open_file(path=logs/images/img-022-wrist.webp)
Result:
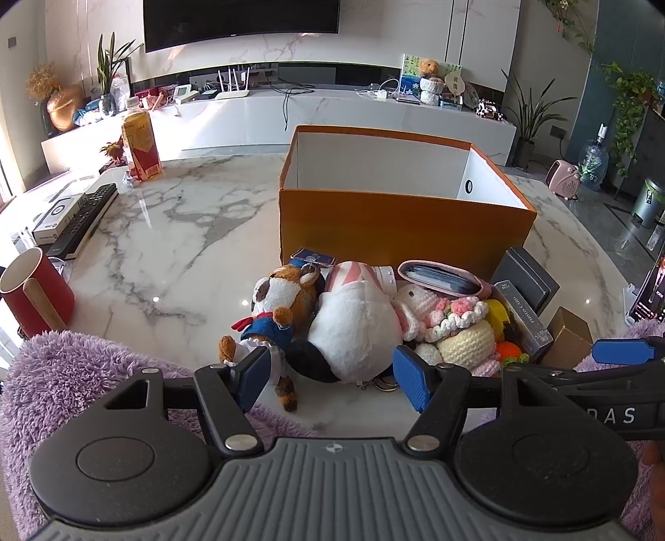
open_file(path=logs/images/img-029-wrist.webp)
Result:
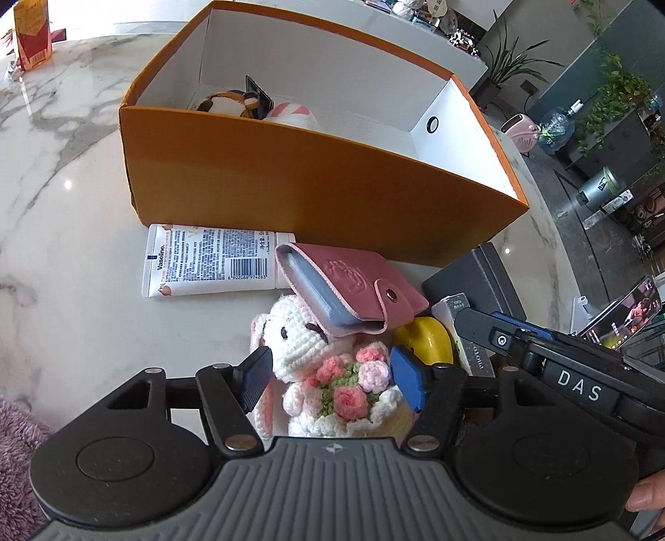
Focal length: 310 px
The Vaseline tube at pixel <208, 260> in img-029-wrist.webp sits 8.0 inches from the camera.
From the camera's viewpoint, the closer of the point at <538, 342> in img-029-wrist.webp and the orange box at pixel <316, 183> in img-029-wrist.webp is the point at <538, 342> in img-029-wrist.webp.
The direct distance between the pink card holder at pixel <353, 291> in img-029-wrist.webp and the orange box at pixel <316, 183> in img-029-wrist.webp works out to 2.7 inches.
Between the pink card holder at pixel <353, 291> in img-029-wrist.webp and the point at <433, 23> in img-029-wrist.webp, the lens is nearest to the pink card holder at pixel <353, 291> in img-029-wrist.webp.
